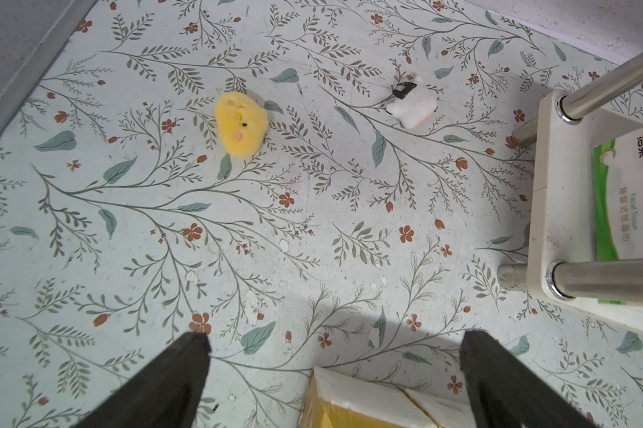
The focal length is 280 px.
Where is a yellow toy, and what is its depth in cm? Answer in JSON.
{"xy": [242, 122], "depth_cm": 26.5}
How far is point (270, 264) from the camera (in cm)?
26.2
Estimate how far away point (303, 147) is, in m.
0.30
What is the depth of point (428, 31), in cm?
35.9
